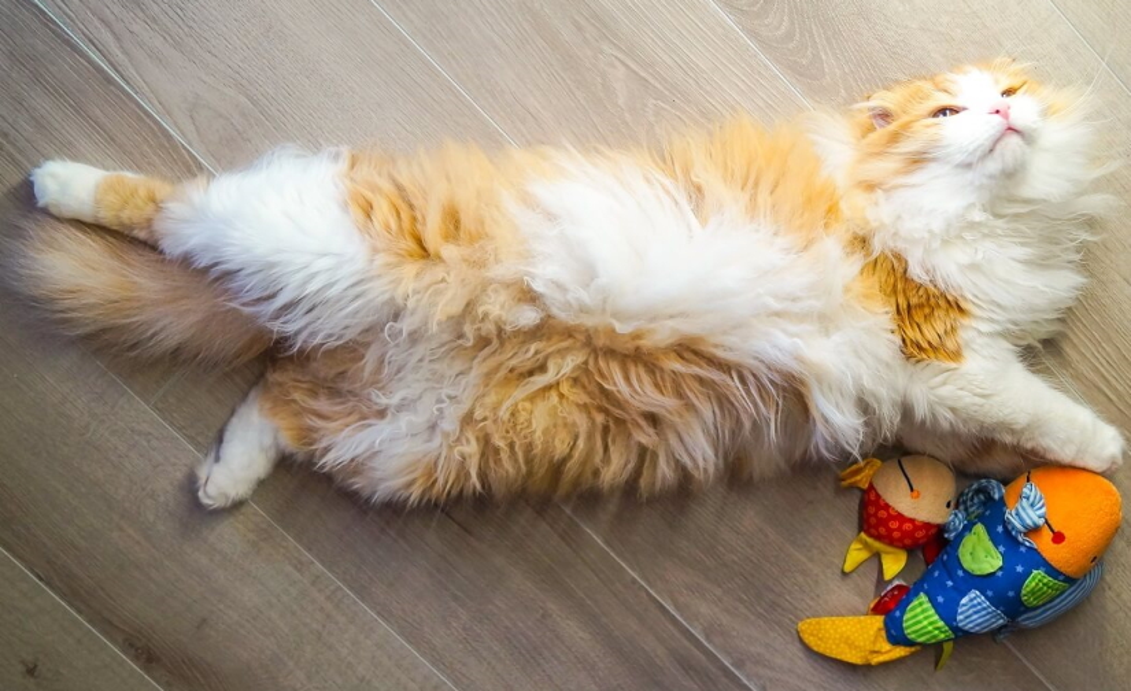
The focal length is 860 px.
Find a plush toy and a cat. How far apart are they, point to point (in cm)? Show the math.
Plush toy: pixel (990, 569), depth ≈ 57.1 cm
Cat: pixel (618, 298), depth ≈ 51.1 cm
Gap in the image plane ≈ 30.6 cm
Depth gap = 57.1 - 51.1 = 6.0 cm
Straight-line distance = √(gap in the image plane² + depth gap²) = √(30.6² + 6.0²) = 31.2 cm
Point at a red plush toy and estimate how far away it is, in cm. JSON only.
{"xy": [900, 510], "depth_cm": 59.3}
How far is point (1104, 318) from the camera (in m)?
0.619
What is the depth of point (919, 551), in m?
0.620
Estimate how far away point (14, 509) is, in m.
0.580
